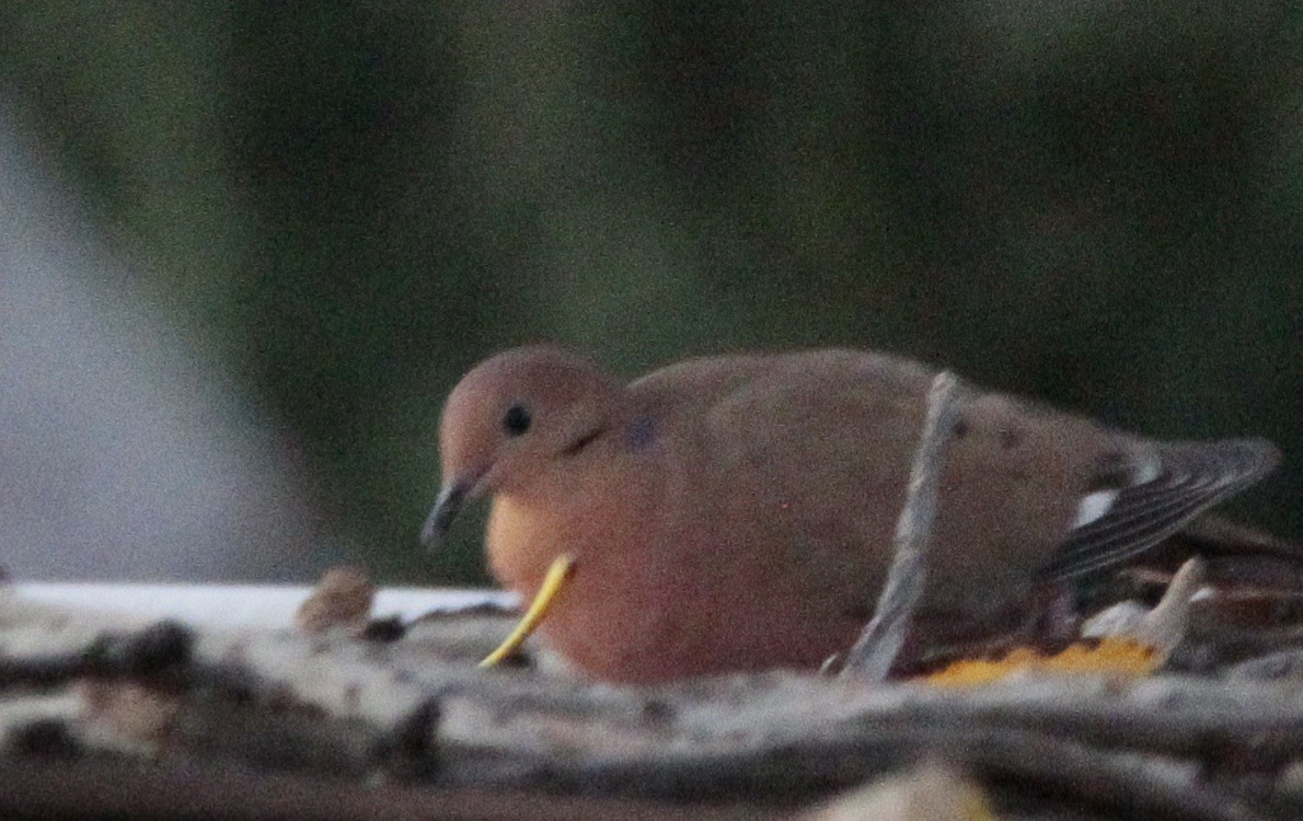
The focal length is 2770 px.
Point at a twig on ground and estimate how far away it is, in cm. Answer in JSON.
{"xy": [907, 541], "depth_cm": 71.0}
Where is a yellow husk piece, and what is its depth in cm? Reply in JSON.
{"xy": [1060, 662], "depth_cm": 68.0}
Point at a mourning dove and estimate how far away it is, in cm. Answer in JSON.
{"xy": [787, 504], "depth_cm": 76.8}
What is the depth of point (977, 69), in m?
1.104
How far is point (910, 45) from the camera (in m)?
1.127
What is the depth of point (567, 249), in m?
1.132
